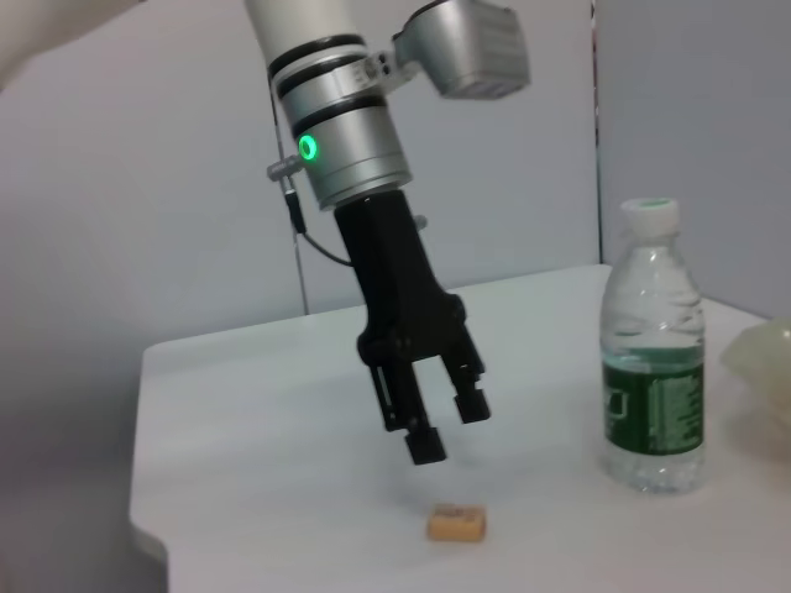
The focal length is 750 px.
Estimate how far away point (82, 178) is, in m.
0.83
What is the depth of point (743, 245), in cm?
75.8
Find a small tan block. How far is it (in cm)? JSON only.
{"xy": [455, 523], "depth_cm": 43.4}
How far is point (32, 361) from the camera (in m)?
0.86
